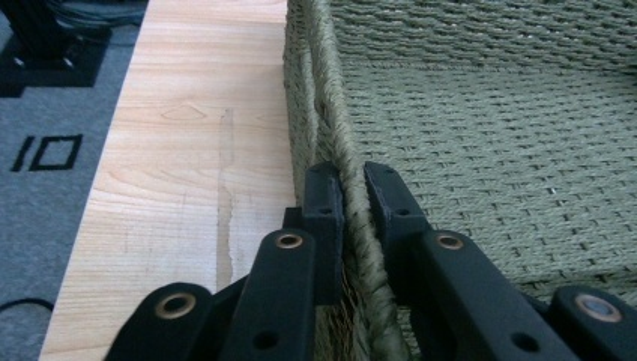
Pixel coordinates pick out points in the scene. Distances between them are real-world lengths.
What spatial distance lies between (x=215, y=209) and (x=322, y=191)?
5.10 inches

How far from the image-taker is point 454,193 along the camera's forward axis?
0.727 feet

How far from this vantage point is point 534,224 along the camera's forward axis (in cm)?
21.4

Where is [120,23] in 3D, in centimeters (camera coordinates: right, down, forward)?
(-72.5, -57.8, 118.6)

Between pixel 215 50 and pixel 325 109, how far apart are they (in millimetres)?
205

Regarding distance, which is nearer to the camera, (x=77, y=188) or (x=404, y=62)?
(x=404, y=62)

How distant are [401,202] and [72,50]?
1.38 metres

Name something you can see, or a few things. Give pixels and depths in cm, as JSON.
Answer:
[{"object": "green rectangular woven basket", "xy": [481, 143], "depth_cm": 25.2}]

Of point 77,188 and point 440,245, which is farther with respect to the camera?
point 77,188

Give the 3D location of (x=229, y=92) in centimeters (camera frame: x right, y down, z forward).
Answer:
(-7.2, -7.1, 26.1)

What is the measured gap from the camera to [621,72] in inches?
13.24

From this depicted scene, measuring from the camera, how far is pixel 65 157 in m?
0.89

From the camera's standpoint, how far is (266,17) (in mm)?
327

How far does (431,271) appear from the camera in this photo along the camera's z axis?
0.07 metres

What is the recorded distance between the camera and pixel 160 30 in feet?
0.97

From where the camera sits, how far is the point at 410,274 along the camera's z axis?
0.07 metres

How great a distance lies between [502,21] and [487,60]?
3.5cm

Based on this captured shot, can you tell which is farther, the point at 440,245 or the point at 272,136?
the point at 272,136
